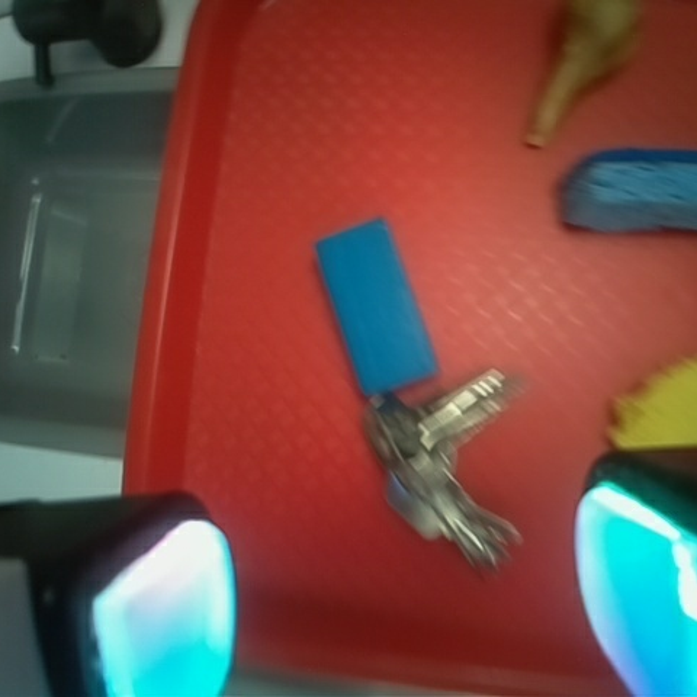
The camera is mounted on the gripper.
**Say the depth of the block at (x=391, y=349).**
17.6 centimetres

**Longest visible extent of the block at (x=391, y=349)?**
6.2 centimetres

**Compared to 1 centimetre, is the block at (x=391, y=349) wider?**
yes

